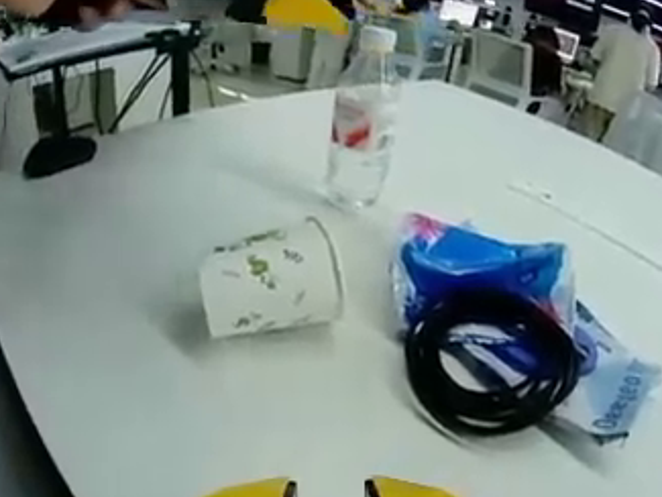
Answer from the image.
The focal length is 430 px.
Not the length, the width: how wide is the paper cup @ (273, 280) (cm)? Reply in plain English. Answer: About 7.9 cm.
Which has the larger distance to the camera, the paper cup @ (273, 280) or the bottle @ (365, 117)? Reply in plain English. Answer: The bottle.
Find the depth of the black mouse @ (51, 155). (Unit: cm) Reply in plain English. Answer: 43.9 cm.
Quick one: depth of the blue plastic packet @ (443, 257) (cm)? Reply in plain English. Answer: Approximately 29.9 cm.
